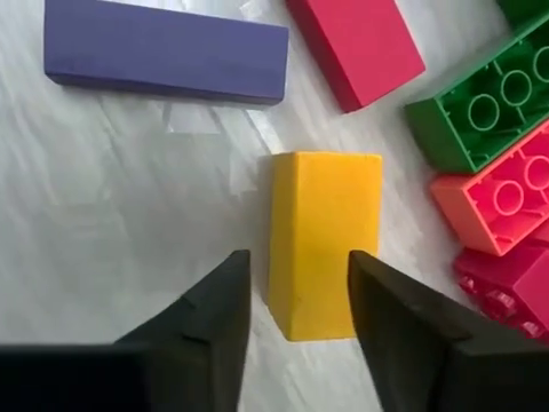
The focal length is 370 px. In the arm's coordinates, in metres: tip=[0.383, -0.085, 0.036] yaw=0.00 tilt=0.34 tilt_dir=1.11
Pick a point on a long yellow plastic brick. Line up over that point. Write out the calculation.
Long yellow plastic brick: pixel (327, 183)
Spot straight below the gripper: (293, 264)
Error right in the image ≈ 0.011 m
Error up in the image ≈ 0.025 m
Image right, in the arm's axes = (cos(yaw), sin(yaw)) = (cos(0.00), sin(0.00)) = (1.000, 0.000)
Image up, in the arm's axes = (-sin(yaw), cos(yaw)) = (0.000, 1.000)
Move = error right * image right + error up * image up = 0.011 * (1.000, 0.000) + 0.025 * (0.000, 1.000) = (0.011, 0.025) m
New position = tip + move = (0.383, -0.085) + (0.011, 0.025) = (0.394, -0.060) m
Length of the move = sqrt(0.011^2 + 0.025^2) = 0.027 m
Lined up already (within 0.02 m)? 0.027 >= 0.02, so no
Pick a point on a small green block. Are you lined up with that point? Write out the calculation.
Small green block: pixel (526, 76)
Spot straight below the gripper: (293, 264)
Error right in the image ≈ 0.087 m
Error up in the image ≈ 0.064 m
Image right, in the arm's axes = (cos(yaw), sin(yaw)) = (cos(0.00), sin(0.00)) = (1.000, 0.000)
Image up, in the arm's axes = (-sin(yaw), cos(yaw)) = (0.000, 1.000)
Move = error right * image right + error up * image up = 0.087 * (1.000, 0.000) + 0.064 * (0.000, 1.000) = (0.087, 0.064) m
New position = tip + move = (0.383, -0.085) + (0.087, 0.064) = (0.470, -0.021) m
Length of the move = sqrt(0.087^2 + 0.064^2) = 0.108 m
Lined up (within 0.02 m)? 0.108 >= 0.02, so no
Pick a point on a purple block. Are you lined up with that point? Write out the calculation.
Purple block: pixel (125, 47)
Spot straight below the gripper: (293, 264)
Error right in the image ≈ -0.050 m
Error up in the image ≈ 0.067 m
Image right, in the arm's axes = (cos(yaw), sin(yaw)) = (cos(0.00), sin(0.00)) = (1.000, 0.000)
Image up, in the arm's axes = (-sin(yaw), cos(yaw)) = (0.000, 1.000)
Move = error right * image right + error up * image up = -0.050 * (1.000, 0.000) + 0.067 * (0.000, 1.000) = (-0.050, 0.067) m
New position = tip + move = (0.383, -0.085) + (-0.050, 0.067) = (0.333, -0.018) m
Length of the move = sqrt((-0.050)^2 + 0.067^2) = 0.084 m
Lined up (within 0.02 m)? 0.084 >= 0.02, so no
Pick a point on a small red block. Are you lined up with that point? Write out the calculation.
Small red block: pixel (356, 33)
Spot straight below the gripper: (293, 264)
Error right in the image ≈ 0.025 m
Error up in the image ≈ 0.077 m
Image right, in the arm's axes = (cos(yaw), sin(yaw)) = (cos(0.00), sin(0.00)) = (1.000, 0.000)
Image up, in the arm's axes = (-sin(yaw), cos(yaw)) = (0.000, 1.000)
Move = error right * image right + error up * image up = 0.025 * (1.000, 0.000) + 0.077 * (0.000, 1.000) = (0.025, 0.077) m
New position = tip + move = (0.383, -0.085) + (0.025, 0.077) = (0.408, -0.008) m
Length of the move = sqrt(0.025^2 + 0.077^2) = 0.081 m
Lined up (within 0.02 m)? 0.081 >= 0.02, so no
